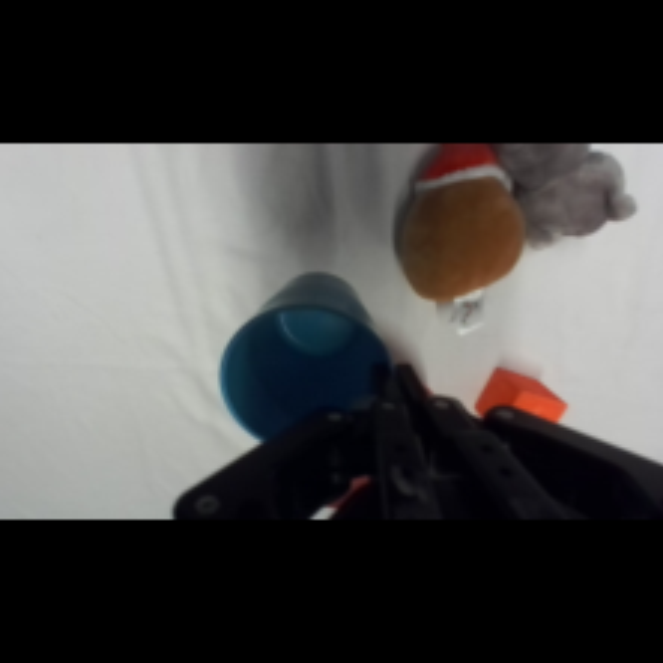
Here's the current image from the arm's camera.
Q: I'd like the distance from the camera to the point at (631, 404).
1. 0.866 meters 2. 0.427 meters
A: 2. 0.427 meters
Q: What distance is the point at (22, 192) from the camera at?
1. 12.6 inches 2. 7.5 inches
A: 1. 12.6 inches
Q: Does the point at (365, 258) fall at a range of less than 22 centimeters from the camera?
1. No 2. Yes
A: 1. No
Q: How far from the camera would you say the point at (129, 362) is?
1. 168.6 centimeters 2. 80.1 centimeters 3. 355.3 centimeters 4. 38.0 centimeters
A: 4. 38.0 centimeters
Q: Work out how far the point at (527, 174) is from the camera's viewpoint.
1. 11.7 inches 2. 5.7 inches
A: 1. 11.7 inches
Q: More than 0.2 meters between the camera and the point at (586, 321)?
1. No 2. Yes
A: 2. Yes
